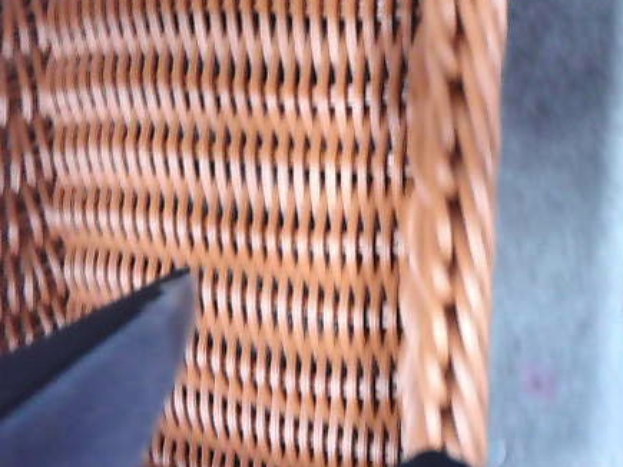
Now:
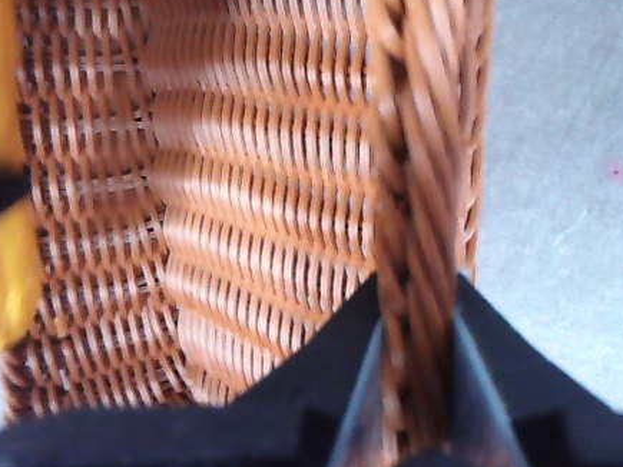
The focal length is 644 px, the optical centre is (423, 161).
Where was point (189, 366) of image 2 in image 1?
out of view
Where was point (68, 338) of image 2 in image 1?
out of view
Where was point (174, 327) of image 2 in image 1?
out of view
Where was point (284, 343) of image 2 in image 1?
out of view
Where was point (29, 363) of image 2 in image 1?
out of view
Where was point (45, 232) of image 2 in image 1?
out of view
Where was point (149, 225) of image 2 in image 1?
out of view
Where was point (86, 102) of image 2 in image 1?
out of view
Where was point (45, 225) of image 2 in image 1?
out of view
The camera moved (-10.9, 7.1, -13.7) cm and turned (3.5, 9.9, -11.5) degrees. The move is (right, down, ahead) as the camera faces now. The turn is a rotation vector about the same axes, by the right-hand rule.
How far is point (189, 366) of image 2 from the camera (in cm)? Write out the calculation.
In image 1: out of view, so can't triangulate
Depth by eye ≈ 26.0 cm
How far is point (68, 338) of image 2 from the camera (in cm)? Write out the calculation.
In image 1: out of view, so can't triangulate
Depth by eye ≈ 24.4 cm
